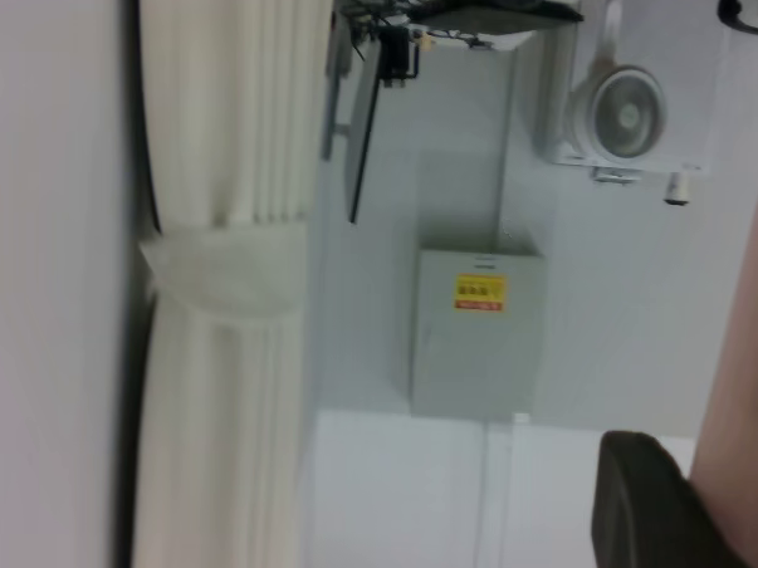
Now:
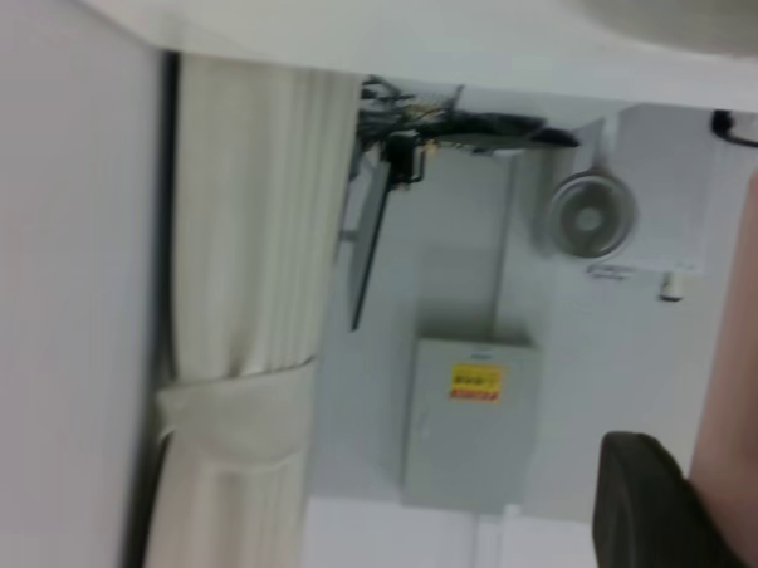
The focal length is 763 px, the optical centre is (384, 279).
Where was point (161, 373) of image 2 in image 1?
[144, 230]
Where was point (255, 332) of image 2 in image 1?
[240, 175]
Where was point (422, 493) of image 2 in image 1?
[430, 404]
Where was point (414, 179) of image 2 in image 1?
[408, 75]
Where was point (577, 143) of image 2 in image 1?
[581, 19]
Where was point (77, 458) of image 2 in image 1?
[51, 292]
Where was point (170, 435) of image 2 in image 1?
[157, 291]
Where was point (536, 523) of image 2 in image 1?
[543, 429]
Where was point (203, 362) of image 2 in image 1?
[185, 210]
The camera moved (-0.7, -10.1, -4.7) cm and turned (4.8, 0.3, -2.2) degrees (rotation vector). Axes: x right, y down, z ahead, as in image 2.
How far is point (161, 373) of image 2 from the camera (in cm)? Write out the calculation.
In image 1: (144, 230)
Lens distortion: small
Without the rotation = (144, 230) rotated by (-4.8, -0.3, 2.2) degrees = (141, 285)
Parallax in y = 285 - 373 = -88 px
Pixels from centre = 285 - 279 = 6 px
Depth = (focal length * move down - pixels from centre * move ahead) / parallax = (763 * (-10.1) - 6 * (-4.7)) / (-88) = (-7706.3 - (-28.2)) / (-88) = -7678.1 / (-88) = 87.3 cm
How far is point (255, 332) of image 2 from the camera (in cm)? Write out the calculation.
In image 1: (240, 175)
Lens distortion: small
Without the rotation = (240, 175) rotated by (-4.8, -0.3, 2.2) degrees = (240, 234)
Parallax in y = 234 - 332 = -98 px
Pixels from centre = 234 - 279 = -45 px
Depth = (focal length * move down - pixels from centre * move ahead) / parallax = (763 * (-10.1) - (-45) * (-4.7)) / (-98) = (-7706.3 - 211.5) / (-98) = -7917.8 / (-98) = 80.8 cm
